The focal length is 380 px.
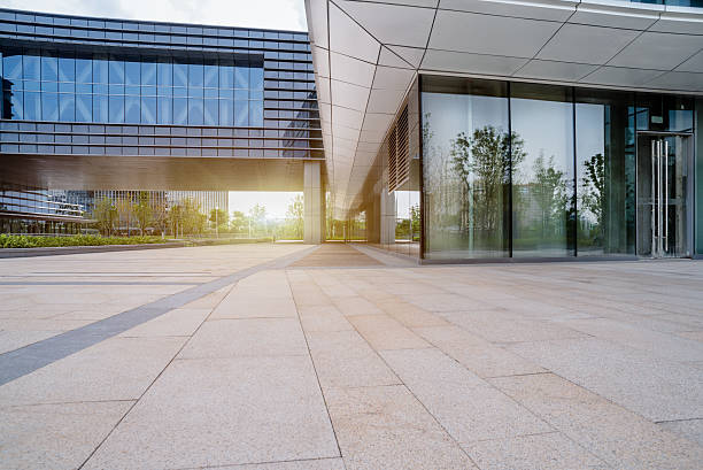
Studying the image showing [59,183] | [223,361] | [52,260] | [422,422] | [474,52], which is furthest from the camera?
[59,183]

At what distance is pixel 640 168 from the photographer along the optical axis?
14.2 meters

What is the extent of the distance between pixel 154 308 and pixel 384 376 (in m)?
3.89

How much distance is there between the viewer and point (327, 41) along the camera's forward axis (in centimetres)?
1079

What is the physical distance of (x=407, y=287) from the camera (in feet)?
23.4

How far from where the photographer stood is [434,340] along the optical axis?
3.64 m

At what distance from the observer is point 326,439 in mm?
1909

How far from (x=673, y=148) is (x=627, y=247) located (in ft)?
14.5

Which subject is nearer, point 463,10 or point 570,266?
point 463,10

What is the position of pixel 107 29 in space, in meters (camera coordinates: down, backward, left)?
(-16.32, -30.06, 19.37)

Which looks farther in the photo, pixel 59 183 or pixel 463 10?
pixel 59 183

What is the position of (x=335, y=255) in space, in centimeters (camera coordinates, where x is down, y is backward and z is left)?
(96, -1752, 72)

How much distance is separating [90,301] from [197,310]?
2.01m

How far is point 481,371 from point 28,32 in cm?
4103

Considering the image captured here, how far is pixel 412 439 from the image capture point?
190cm

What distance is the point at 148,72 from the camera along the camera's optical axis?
1224 inches

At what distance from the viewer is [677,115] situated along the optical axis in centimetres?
1405

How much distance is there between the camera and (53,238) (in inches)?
794

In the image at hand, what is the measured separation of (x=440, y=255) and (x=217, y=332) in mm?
9216

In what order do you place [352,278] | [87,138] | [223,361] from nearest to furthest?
[223,361] < [352,278] < [87,138]

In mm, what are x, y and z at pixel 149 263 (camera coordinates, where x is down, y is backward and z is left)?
(997, -13156, 7001)

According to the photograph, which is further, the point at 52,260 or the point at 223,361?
the point at 52,260

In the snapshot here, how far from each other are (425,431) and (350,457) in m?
0.45
